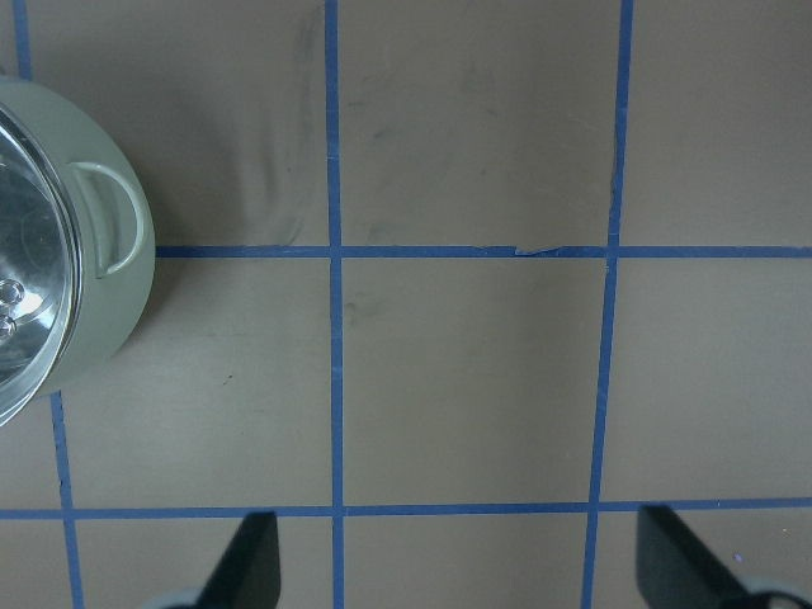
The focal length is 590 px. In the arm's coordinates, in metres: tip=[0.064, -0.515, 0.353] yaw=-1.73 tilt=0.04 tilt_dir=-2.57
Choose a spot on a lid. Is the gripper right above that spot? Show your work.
Lid: pixel (34, 225)
Where the gripper would land: (412, 321)
Error right in the image ≈ -0.283 m
Error up in the image ≈ 0.086 m
Image right, in the arm's axes = (cos(yaw), sin(yaw)) = (cos(-1.73), sin(-1.73)) = (-0.159, -0.987)
Image up, in the arm's axes = (-sin(yaw), cos(yaw)) = (0.987, -0.159)
Move = error right × image right + error up × image up = -0.283 × (-0.159, -0.987) + 0.086 × (0.987, -0.159) = (0.130, 0.266) m
Goal = tip + move = (0.064, -0.515) + (0.130, 0.266) = (0.194, -0.249) m
Distance to move = √(0.130² + 0.266²) = 0.296 m
Lined up (within 0.02 m)? 0.296 ≥ 0.02, so no
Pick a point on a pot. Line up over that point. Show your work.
Pot: pixel (78, 237)
Where the gripper would land: (412, 321)
Error right in the image ≈ -0.204 m
Error up in the image ≈ 0.077 m
Image right, in the arm's axes = (cos(yaw), sin(yaw)) = (cos(-1.73), sin(-1.73)) = (-0.159, -0.987)
Image up, in the arm's axes = (-sin(yaw), cos(yaw)) = (0.987, -0.159)
Move = error right × image right + error up × image up = -0.204 × (-0.159, -0.987) + 0.077 × (0.987, -0.159) = (0.108, 0.189) m
Goal = tip + move = (0.064, -0.515) + (0.108, 0.189) = (0.172, -0.326) m
Distance to move = √(0.108² + 0.189²) = 0.218 m
Already lined up (within 0.02 m)? 0.218 ≥ 0.02, so no
